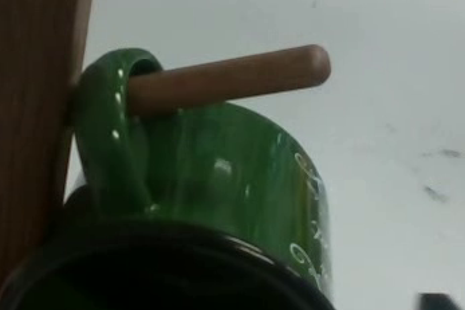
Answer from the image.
**Question:** How much length does the low peg at [224, 79] have, in metres?
**Answer:** Around 0.048 meters

